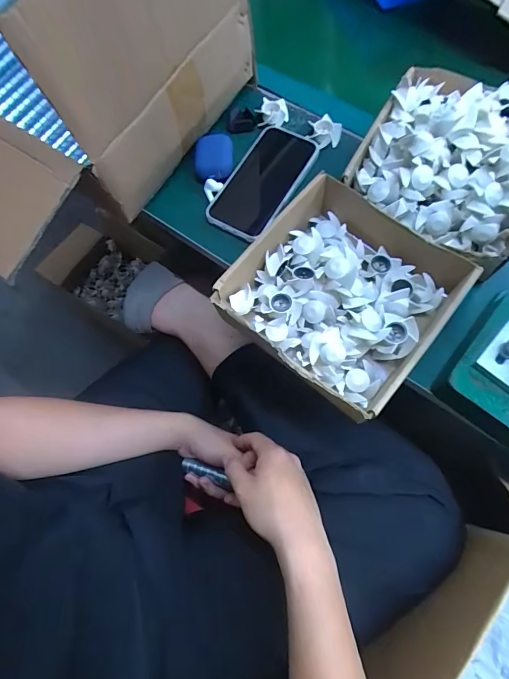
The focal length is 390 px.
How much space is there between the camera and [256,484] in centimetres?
38.6

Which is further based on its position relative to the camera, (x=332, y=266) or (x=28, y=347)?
(x=28, y=347)

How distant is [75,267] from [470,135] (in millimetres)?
1096

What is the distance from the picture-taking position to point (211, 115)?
1.701 ft

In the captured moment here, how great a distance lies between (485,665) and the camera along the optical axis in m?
0.442

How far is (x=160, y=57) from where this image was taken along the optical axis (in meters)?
0.391

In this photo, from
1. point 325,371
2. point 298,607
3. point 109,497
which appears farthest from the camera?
point 109,497

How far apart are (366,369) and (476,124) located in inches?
11.17

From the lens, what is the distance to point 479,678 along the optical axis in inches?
17.23

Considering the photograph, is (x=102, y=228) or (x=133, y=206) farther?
(x=102, y=228)

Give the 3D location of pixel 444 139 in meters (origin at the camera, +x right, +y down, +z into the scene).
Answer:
(0.203, -0.213, 0.414)

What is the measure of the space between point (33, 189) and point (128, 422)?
30.2cm

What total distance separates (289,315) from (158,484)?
0.290 meters

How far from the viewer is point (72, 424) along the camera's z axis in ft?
1.581

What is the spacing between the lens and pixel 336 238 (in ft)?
1.460

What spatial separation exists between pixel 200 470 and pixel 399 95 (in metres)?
0.522

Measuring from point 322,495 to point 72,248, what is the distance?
1.091m

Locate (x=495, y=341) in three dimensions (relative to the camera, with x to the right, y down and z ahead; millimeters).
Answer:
(231, 2, 370)

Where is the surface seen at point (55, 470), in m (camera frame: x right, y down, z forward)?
(-0.246, 0.162, 0.478)

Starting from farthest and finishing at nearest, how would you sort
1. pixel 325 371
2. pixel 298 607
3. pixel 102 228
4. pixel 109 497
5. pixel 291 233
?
pixel 102 228 → pixel 109 497 → pixel 291 233 → pixel 325 371 → pixel 298 607

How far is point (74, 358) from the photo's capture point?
1.237 meters

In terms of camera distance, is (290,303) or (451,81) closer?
(290,303)

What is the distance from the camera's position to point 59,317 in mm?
1234
